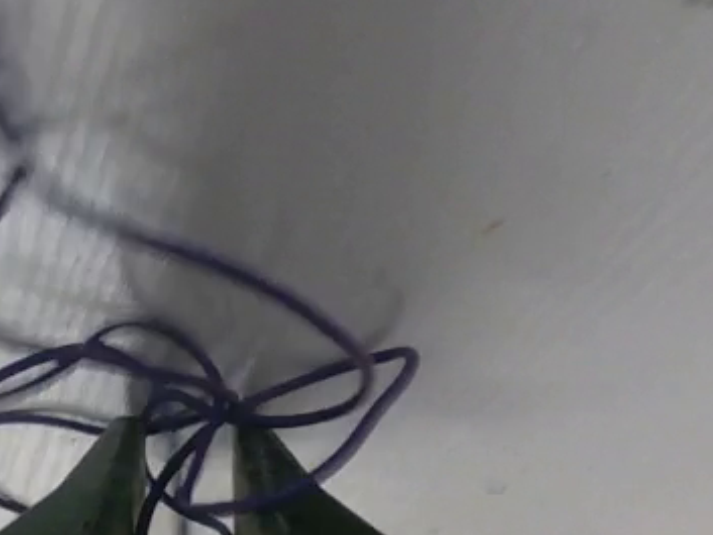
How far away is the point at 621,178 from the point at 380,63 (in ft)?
0.11

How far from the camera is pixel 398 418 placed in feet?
0.49

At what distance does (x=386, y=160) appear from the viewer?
0.370ft

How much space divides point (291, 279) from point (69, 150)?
37 mm

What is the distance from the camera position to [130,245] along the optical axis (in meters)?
0.12

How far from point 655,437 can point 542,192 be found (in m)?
0.06

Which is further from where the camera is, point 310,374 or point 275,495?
point 310,374

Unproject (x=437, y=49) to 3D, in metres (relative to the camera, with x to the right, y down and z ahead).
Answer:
(0.008, -0.024, 0.102)

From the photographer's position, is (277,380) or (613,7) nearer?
(613,7)

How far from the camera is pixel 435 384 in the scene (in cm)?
14.3

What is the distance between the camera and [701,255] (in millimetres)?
123

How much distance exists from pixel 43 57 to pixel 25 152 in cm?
1.5

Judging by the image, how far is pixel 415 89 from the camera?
0.11m

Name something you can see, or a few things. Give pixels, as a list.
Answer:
- separate curled purple cable [148, 358]

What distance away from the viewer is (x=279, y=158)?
0.369 feet

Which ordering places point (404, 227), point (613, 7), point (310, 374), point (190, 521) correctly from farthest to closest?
point (190, 521) > point (310, 374) > point (404, 227) > point (613, 7)

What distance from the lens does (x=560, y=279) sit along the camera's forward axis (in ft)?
0.41

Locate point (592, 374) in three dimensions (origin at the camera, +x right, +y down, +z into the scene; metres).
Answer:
(0.035, 0.017, 0.140)
